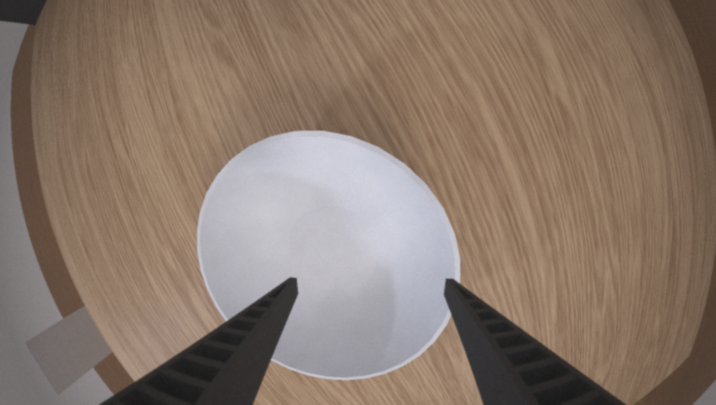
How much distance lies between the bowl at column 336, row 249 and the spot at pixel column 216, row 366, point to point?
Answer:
15.0 centimetres
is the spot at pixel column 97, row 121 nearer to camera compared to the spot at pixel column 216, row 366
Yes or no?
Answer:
No
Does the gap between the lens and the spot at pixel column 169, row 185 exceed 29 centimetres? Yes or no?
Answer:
No
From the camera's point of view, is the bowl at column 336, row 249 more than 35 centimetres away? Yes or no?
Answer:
No
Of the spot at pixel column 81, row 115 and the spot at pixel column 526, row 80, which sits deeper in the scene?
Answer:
The spot at pixel column 81, row 115
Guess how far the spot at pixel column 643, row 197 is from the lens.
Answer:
14.9 centimetres
